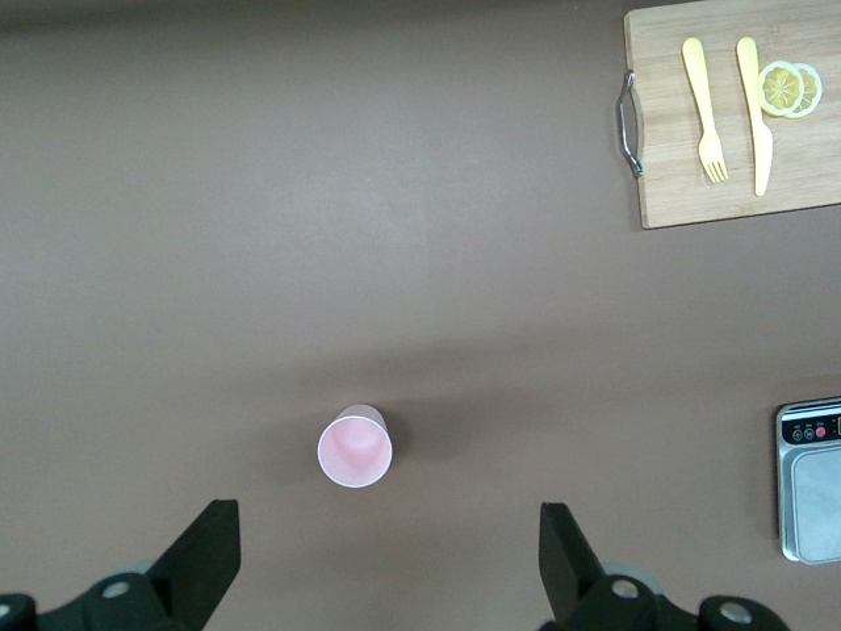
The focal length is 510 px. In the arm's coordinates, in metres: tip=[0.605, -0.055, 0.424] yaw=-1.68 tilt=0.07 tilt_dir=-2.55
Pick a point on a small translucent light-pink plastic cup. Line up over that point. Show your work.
Small translucent light-pink plastic cup: pixel (355, 446)
Spot straight below the gripper: (399, 322)
Error right in the image: about -0.055 m
Error up in the image: about -0.143 m
Image right, in the arm's axes = (cos(yaw), sin(yaw)) = (cos(-1.68), sin(-1.68)) = (-0.109, -0.994)
Image up, in the arm's axes = (-sin(yaw), cos(yaw)) = (0.994, -0.109)
Move = error right * image right + error up * image up = -0.055 * (-0.109, -0.994) + (-0.143) * (0.994, -0.109) = (-0.136, 0.070) m
Target = tip + move = (0.605, -0.055) + (-0.136, 0.070) = (0.469, 0.015) m
Distance to move = sqrt((-0.136)^2 + 0.070^2) = 0.153 m
Already lined up (within 0.02 m)? 0.153 >= 0.02, so no
